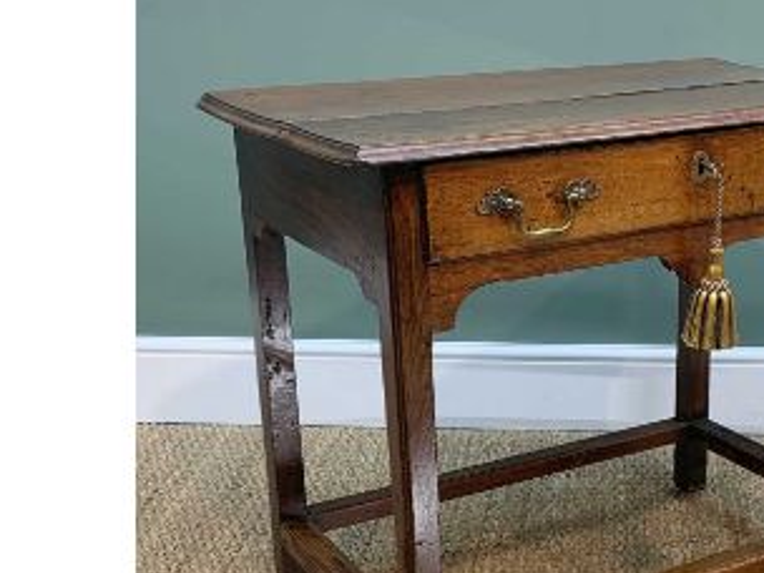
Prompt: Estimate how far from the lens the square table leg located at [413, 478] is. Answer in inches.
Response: 84.2 in.

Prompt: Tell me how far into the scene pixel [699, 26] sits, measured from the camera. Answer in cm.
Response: 299.5 cm.

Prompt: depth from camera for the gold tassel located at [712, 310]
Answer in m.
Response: 2.242 m.

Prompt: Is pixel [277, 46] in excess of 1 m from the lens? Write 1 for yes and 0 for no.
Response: 1

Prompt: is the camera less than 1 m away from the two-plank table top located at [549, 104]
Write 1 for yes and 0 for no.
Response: 0

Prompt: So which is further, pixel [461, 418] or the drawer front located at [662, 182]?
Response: Pixel [461, 418].

